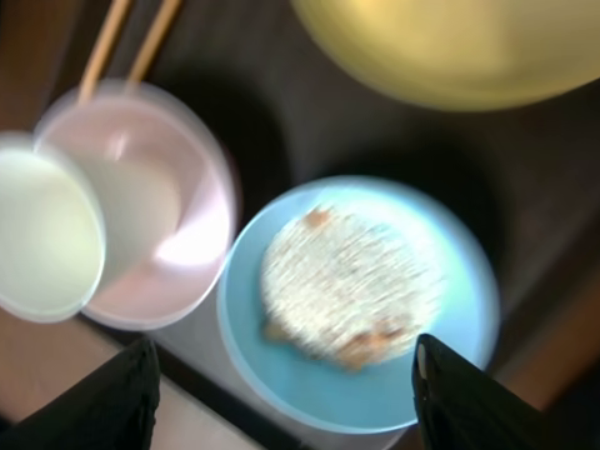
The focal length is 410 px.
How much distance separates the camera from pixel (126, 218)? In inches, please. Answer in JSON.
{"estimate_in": 6.8}

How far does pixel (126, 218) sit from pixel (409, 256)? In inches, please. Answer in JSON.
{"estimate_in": 5.5}

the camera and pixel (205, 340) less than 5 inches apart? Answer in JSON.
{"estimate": false}

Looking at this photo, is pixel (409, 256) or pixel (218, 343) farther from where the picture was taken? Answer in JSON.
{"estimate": "pixel (218, 343)"}

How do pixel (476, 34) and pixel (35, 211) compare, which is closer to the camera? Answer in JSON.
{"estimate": "pixel (35, 211)"}

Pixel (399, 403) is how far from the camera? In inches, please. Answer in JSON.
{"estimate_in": 8.3}

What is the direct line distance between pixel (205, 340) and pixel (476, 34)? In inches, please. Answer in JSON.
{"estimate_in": 8.9}

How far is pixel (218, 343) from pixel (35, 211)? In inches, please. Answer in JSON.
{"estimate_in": 5.5}

